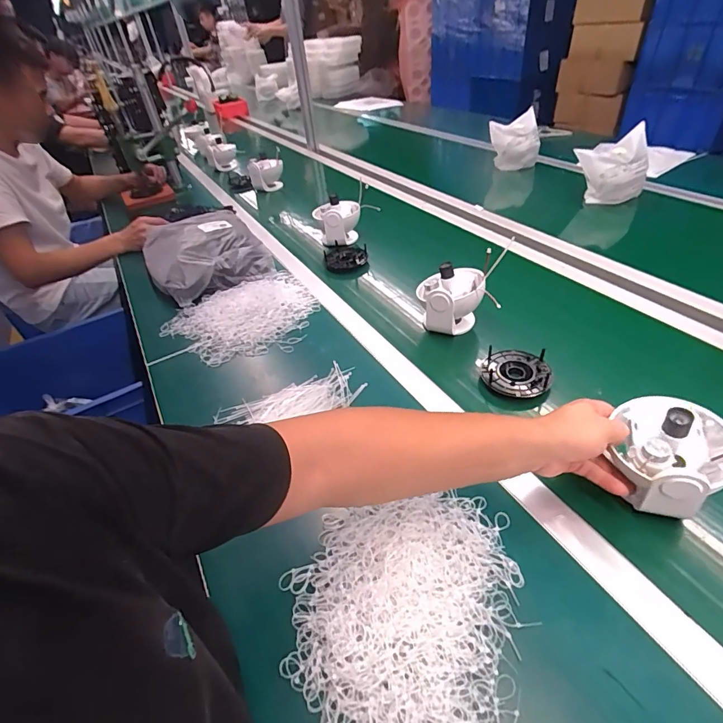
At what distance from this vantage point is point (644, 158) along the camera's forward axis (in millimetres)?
1023

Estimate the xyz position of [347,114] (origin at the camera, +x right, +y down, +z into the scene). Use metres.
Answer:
(-0.076, -1.365, 2.345)

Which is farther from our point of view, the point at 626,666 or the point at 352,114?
the point at 352,114

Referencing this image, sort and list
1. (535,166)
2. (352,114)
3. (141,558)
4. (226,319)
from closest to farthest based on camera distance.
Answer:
(141,558)
(226,319)
(535,166)
(352,114)

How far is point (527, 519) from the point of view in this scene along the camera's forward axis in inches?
18.87

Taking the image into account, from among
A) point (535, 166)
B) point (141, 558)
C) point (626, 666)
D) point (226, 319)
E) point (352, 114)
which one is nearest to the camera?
point (141, 558)

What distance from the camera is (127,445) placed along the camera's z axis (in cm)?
26.1

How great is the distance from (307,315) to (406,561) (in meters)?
0.521

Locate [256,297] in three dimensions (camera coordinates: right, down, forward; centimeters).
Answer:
(-21.0, -12.8, 84.9)

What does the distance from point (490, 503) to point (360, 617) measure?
195 mm

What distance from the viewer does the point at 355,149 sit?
2425mm

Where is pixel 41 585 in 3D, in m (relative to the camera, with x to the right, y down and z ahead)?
(-0.147, 0.103, 0.195)

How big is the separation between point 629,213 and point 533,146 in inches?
14.58

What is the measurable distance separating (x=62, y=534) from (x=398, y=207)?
3.197 ft

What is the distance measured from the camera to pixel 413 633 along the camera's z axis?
0.377m

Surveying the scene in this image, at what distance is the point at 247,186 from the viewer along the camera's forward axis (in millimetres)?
1471

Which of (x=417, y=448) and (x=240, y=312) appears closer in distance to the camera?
(x=417, y=448)

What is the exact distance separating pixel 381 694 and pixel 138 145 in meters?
1.353

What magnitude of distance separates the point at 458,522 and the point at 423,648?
0.129m

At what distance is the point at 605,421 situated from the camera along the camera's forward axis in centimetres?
44.2

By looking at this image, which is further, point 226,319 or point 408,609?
point 226,319

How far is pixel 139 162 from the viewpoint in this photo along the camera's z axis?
1.234m

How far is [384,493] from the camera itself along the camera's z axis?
402mm
